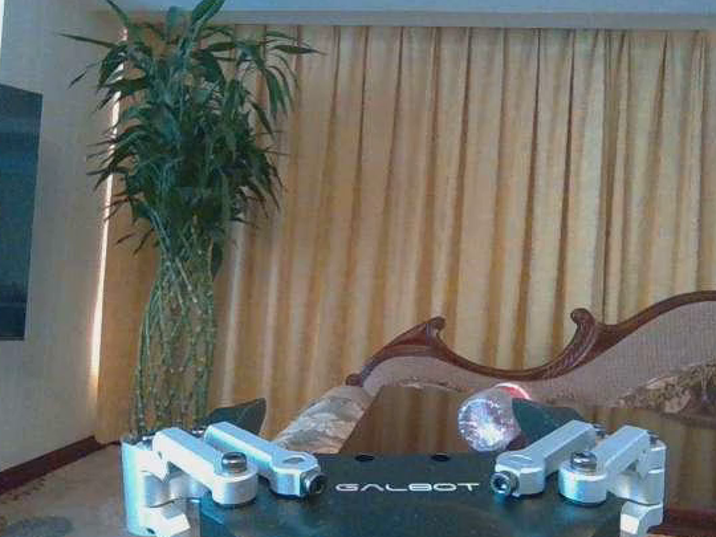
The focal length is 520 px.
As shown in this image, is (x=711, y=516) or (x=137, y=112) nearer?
(x=711, y=516)

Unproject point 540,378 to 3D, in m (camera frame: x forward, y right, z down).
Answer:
(2.006, 0.710, 0.429)

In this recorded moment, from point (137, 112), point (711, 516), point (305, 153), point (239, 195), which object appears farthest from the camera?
point (305, 153)

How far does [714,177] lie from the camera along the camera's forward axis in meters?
2.485

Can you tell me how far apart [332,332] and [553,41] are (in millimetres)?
1824

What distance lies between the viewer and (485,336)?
100.98 inches

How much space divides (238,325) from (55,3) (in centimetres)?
169.8

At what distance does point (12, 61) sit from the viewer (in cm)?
219.6

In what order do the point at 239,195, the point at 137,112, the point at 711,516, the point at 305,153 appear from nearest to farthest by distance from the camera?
the point at 711,516
the point at 137,112
the point at 239,195
the point at 305,153

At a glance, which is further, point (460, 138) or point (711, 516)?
point (460, 138)

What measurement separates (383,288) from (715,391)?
1.467 meters

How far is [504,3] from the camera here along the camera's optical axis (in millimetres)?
2343

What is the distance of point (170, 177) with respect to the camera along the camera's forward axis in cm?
197.2

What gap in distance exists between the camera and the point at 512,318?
2.545 m

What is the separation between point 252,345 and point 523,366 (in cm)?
136.7

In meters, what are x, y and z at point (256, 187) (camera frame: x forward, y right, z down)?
(2.342, -0.449, -0.358)

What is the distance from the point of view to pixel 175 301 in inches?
82.08

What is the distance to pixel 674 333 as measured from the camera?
1917 millimetres

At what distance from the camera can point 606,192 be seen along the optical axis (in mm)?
2522

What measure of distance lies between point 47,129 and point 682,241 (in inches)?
118.46

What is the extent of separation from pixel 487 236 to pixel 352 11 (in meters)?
1.280

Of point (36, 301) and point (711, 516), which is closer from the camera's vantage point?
point (711, 516)

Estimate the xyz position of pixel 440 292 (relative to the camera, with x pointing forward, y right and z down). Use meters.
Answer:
(2.600, 0.414, 0.120)
